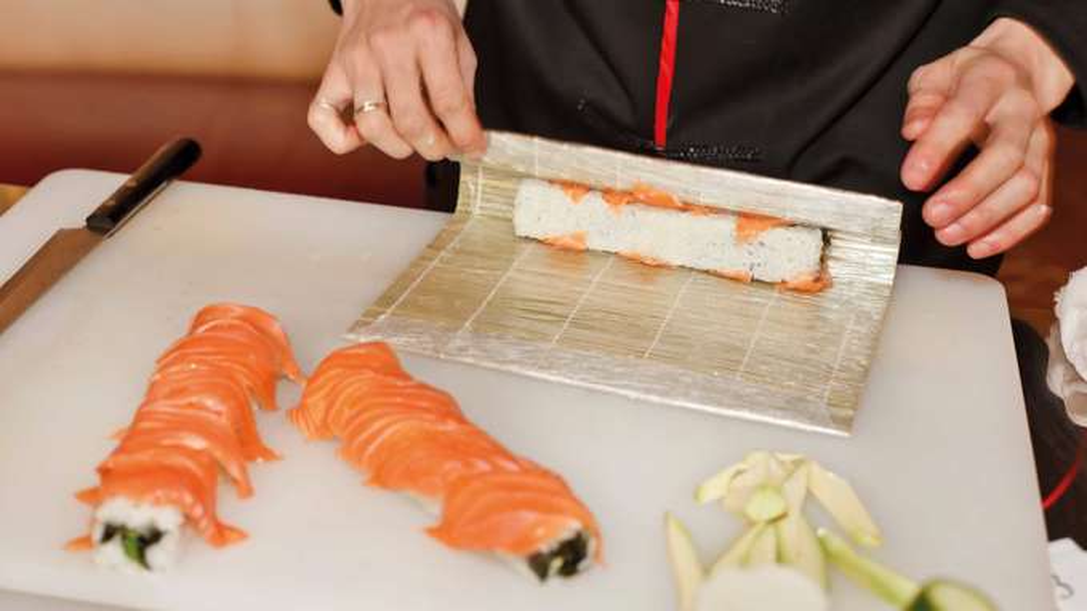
What's the depth to the sushi roll at pixel [445, 464]? [m] Number only.
0.875

I'd like the distance from the camera to the surface at [69, 479]. [m] Number only.
0.916

How much distance separates the camera from the plastic wrap on mat? [m] Number only.
1.041

Can you estimate how far the plastic wrap on mat at pixel [649, 301] is from the sushi roll at pixel [445, 464]? [m] Number only.
0.212

the camera and the surface at [61, 419] more than 0.59 m apart?
yes

What depth would a depth sensor at the camera report for the green vegetable slice at pixel [844, 506]? [m] Number only.
0.896

Work out how far the surface at [18, 464] is from the camera's viewpoint. [m] Number only.
0.924

